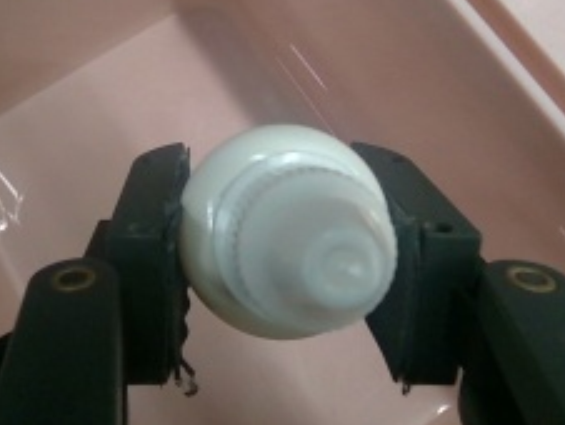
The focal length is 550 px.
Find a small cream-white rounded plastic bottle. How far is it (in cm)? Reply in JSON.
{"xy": [286, 236], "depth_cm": 7.5}
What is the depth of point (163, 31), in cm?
25.2
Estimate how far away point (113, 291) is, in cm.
6.7
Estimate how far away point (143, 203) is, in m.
0.083
